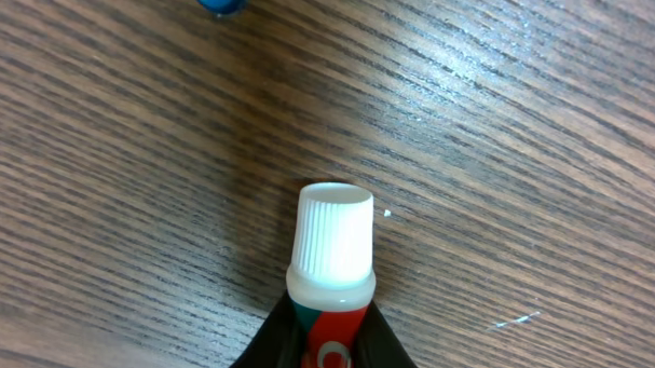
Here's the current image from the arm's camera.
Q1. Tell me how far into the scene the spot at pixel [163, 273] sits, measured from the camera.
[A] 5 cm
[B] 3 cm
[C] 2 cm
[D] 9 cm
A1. D

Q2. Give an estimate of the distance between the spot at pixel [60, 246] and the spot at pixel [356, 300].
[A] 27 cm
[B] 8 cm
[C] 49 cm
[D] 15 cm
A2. B

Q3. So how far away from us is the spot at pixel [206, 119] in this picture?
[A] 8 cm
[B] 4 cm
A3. A

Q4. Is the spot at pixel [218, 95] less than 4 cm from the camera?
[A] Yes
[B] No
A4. B

